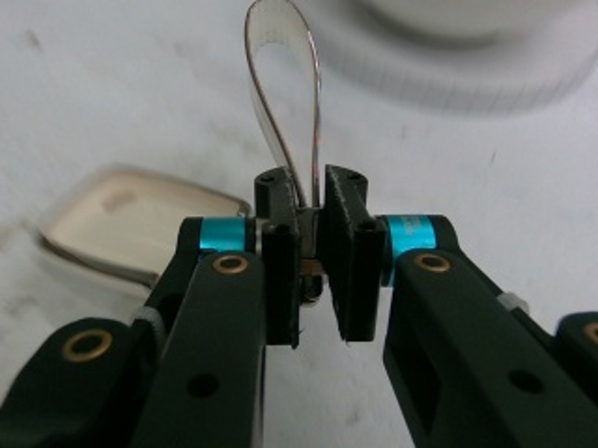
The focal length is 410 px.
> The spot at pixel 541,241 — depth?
145 mm.
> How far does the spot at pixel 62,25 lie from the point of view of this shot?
188 mm.
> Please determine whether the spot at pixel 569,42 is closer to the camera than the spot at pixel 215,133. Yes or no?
No.
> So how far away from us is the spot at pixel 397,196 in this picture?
150 mm.
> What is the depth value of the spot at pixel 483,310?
65 mm.
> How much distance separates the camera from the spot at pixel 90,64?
175 mm.
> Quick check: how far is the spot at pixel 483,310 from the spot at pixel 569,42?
179 mm.
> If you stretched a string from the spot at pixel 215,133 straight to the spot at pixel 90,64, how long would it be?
72 mm.
